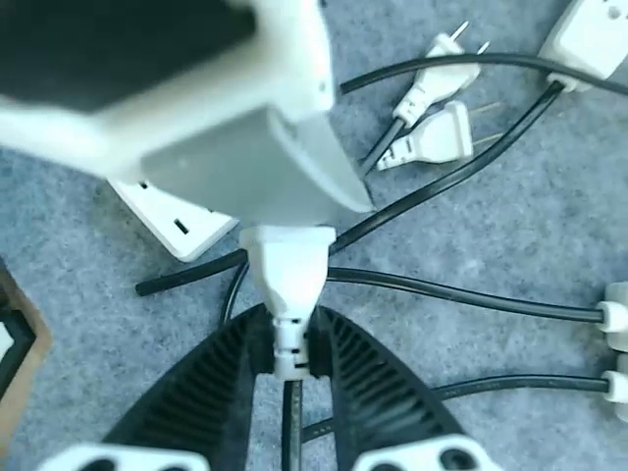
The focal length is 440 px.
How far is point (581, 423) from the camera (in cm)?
17.8
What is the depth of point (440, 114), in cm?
18.4
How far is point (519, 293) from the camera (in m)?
0.183
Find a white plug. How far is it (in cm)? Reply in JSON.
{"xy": [287, 280], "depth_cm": 11.0}
